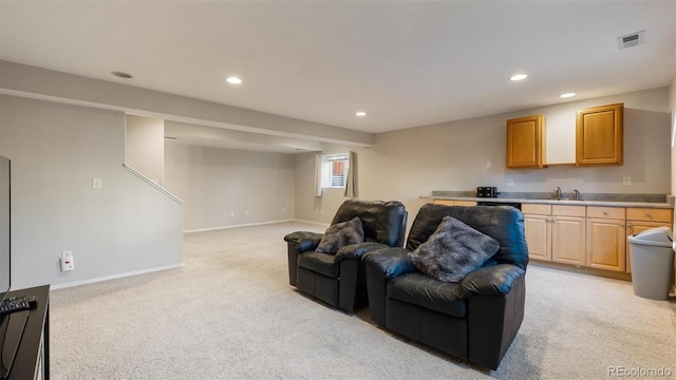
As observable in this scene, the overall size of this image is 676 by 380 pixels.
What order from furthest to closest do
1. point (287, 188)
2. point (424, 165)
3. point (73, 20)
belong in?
point (287, 188), point (424, 165), point (73, 20)

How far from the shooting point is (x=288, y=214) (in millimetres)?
9031

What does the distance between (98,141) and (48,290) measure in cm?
252

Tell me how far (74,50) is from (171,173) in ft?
14.6

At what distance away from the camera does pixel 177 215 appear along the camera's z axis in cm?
418

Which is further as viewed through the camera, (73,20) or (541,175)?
(541,175)

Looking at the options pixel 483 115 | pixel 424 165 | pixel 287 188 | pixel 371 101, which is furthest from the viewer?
pixel 287 188

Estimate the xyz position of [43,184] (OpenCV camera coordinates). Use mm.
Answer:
(-3145, -62, 3205)

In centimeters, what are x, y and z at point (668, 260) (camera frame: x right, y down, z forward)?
(327, 70, 297)

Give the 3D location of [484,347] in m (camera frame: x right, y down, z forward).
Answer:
(0.90, 0.97, 1.84)

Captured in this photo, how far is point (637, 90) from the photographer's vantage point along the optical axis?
3.68m

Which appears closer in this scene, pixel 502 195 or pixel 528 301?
pixel 528 301

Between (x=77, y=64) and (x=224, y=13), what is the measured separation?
195 centimetres

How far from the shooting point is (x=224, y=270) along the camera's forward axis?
3969 millimetres

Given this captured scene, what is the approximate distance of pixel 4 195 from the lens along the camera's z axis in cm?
144

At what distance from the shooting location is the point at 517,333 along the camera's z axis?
7.50 ft

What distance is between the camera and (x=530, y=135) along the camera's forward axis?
14.3 ft

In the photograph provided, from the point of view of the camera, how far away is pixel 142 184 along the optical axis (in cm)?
385

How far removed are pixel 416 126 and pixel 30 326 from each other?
19.0 feet

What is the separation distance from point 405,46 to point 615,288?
11.6 feet

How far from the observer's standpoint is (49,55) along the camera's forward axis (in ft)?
8.81

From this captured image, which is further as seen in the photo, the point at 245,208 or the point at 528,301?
the point at 245,208

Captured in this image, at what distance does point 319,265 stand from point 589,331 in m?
2.27
